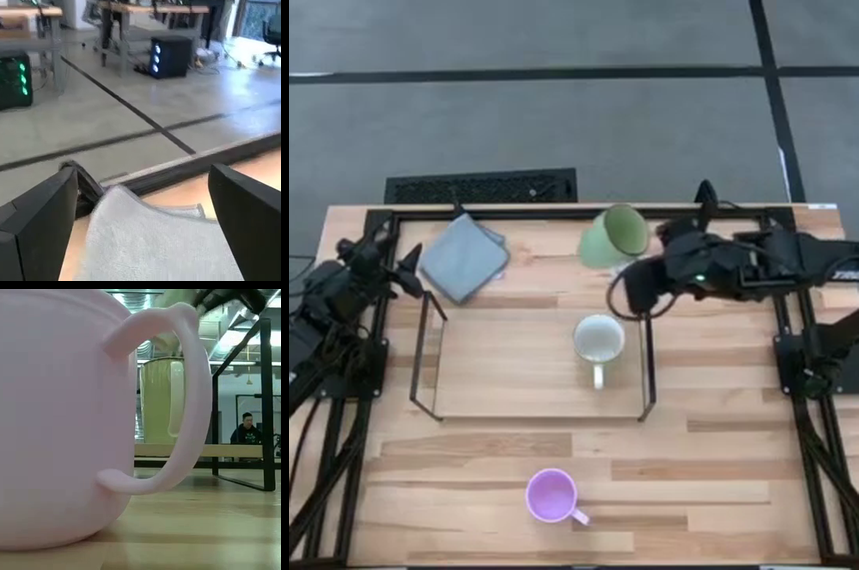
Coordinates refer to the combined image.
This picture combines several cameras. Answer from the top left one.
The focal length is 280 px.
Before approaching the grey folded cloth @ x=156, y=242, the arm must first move 2.9 cm to the right and 14.3 cm down.
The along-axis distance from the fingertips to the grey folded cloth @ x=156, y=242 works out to 12.2 cm.
